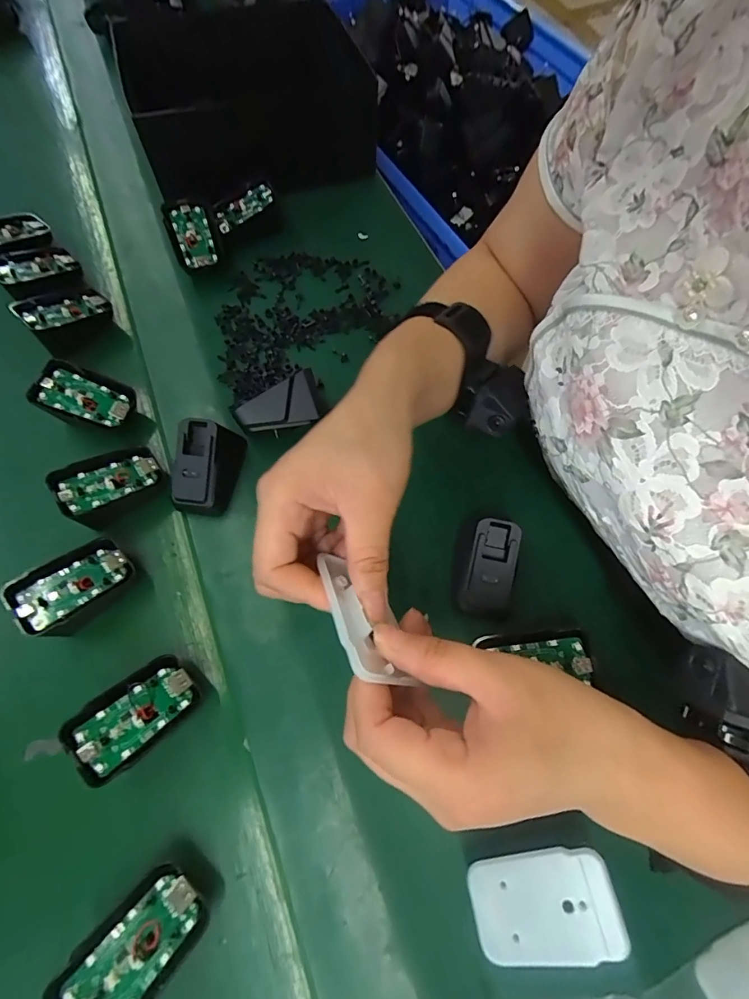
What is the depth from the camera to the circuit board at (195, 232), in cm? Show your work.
Opposite edges: (182, 202), (206, 267)
Physical size across the view ≈ 6.7 cm
Apparent size = √((206 - 182)² + (267 - 202)²) = 69 px
Focal length ≈ 440 px
Distance from the camera = focal length × physical size / apparent size = 440 × 6.7 / 69 = 42.7 cm
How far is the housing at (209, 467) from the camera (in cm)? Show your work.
Opposite edges: (214, 421), (199, 514)
Physical size across the view ≈ 7.0 cm
Apparent size = √((214 - 199)² + (514 - 421)²) = 94 px
Distance from the camera = focal length × physical size / apparent size = 440 × 7.0 / 94 = 32.8 cm
